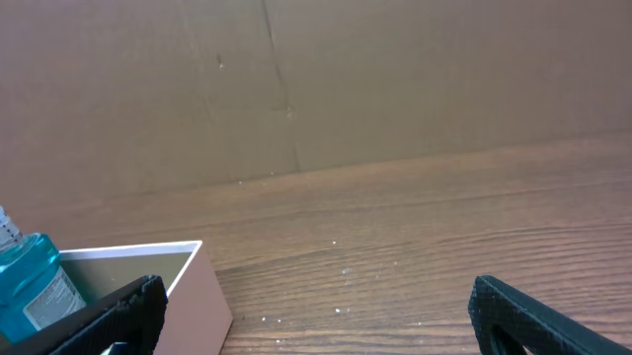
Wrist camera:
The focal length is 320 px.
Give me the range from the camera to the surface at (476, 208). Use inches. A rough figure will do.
The camera sees the surface at (476, 208) at a depth of 17 in.

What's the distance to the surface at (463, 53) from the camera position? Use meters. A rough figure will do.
In camera coordinates, the surface at (463, 53) has a depth of 0.52 m.

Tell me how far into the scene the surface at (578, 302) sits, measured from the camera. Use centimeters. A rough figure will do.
From the lens, the surface at (578, 302) is about 28 cm away.

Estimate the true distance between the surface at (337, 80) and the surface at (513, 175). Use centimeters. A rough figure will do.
A string stretched from the surface at (337, 80) to the surface at (513, 175) would measure 32 cm.

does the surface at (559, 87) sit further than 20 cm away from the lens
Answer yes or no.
yes

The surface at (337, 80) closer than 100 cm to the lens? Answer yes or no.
yes

